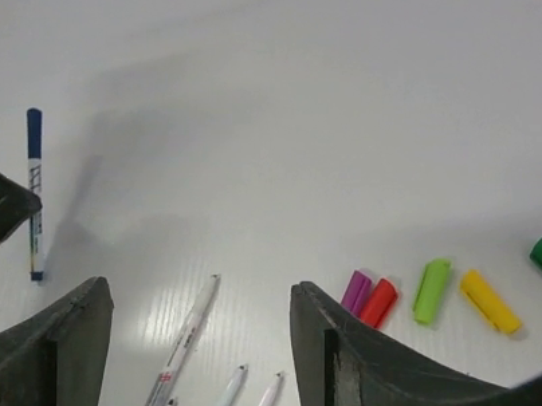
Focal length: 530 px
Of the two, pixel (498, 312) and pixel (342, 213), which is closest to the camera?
pixel (498, 312)

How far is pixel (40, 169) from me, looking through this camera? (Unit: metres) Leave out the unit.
0.466

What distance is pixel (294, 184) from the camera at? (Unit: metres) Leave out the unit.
0.395

